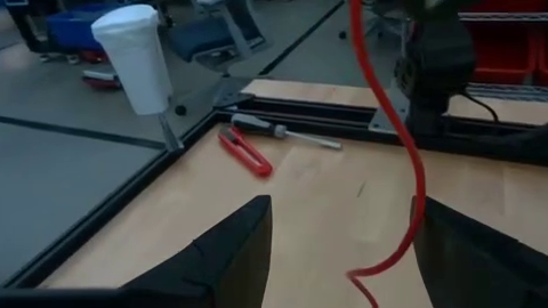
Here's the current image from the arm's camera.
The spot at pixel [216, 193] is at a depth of 52 centimetres.
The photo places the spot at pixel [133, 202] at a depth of 53 centimetres.
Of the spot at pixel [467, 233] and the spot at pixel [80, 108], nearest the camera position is the spot at pixel [467, 233].
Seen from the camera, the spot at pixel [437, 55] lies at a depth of 43 centimetres.
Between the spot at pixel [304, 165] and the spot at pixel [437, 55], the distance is 23 centimetres.
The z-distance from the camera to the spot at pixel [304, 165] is 54 centimetres.
